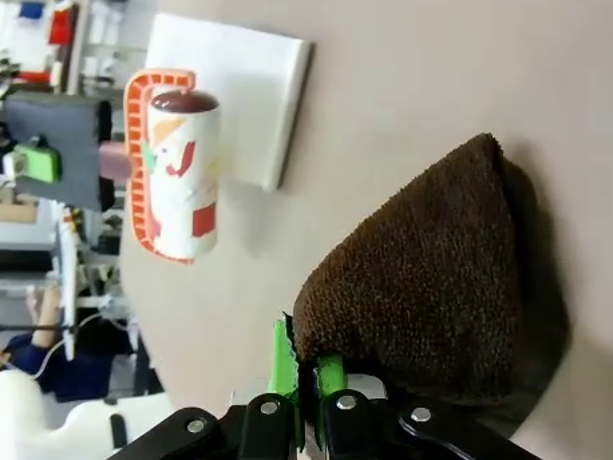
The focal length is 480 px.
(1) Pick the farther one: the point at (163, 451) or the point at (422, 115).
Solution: the point at (422, 115)
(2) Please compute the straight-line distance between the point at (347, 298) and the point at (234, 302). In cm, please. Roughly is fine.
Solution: approximately 29cm
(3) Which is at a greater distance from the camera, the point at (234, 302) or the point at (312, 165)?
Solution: the point at (234, 302)
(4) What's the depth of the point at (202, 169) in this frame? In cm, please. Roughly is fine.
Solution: approximately 29cm
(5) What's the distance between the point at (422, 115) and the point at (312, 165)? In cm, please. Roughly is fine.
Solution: approximately 10cm
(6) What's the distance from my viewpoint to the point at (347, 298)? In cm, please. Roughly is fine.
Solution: approximately 13cm
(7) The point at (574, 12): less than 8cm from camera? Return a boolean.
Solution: false
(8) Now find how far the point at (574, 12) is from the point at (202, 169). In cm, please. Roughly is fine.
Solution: approximately 22cm
